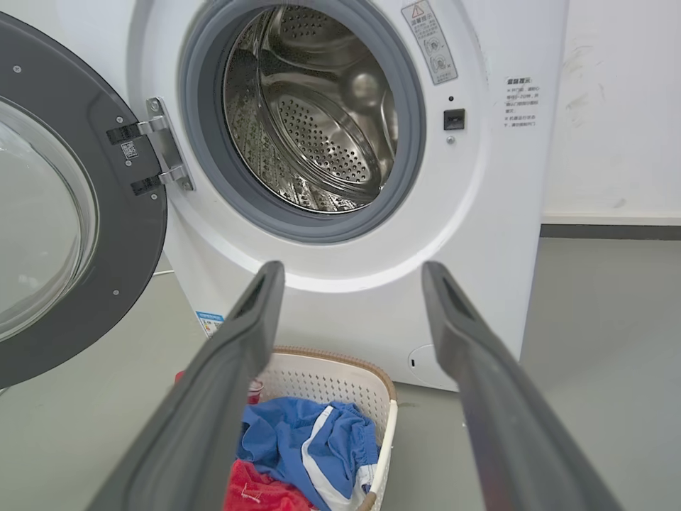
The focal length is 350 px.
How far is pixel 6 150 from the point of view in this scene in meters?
0.39

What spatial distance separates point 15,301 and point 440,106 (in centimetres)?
56.9

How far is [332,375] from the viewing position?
0.58 meters

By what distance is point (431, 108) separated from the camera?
15.24 inches

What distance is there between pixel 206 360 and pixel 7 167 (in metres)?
0.49

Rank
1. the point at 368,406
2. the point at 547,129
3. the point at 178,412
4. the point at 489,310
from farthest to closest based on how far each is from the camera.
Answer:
the point at 368,406 > the point at 489,310 > the point at 547,129 > the point at 178,412

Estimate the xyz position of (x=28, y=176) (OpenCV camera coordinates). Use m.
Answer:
(-0.369, -0.093, 0.407)

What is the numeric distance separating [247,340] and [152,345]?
3.146 feet

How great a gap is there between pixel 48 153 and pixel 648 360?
992 mm

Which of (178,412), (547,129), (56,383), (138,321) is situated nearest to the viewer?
(178,412)

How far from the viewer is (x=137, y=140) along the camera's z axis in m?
0.49

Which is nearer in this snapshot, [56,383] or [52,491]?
[52,491]

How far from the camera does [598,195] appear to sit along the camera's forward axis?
0.89 meters

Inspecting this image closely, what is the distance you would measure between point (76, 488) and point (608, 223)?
1314 millimetres

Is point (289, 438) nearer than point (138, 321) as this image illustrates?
Yes

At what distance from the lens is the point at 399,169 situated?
0.43 metres

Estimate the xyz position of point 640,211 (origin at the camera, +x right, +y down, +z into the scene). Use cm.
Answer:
(77.5, -11.3, 87.9)

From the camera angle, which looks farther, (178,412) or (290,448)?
(290,448)

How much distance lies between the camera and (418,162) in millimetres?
426

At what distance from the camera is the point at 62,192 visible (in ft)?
1.42

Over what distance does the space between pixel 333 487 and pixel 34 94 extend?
1.991ft

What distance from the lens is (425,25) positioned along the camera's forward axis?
1.130 feet

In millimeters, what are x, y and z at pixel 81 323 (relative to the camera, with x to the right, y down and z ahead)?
(-372, 98, 502)
